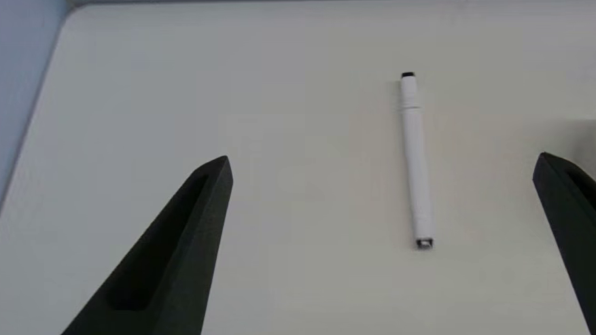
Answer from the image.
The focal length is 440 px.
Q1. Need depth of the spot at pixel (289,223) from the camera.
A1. approx. 35.7 centimeters

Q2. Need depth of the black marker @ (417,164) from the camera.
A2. approx. 34.6 centimeters

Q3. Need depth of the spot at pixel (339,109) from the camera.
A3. approx. 38.8 centimeters

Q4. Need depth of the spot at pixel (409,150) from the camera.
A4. approx. 35.4 centimeters

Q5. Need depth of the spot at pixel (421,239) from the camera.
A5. approx. 32.4 centimeters

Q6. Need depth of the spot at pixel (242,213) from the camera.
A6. approx. 36.8 centimeters

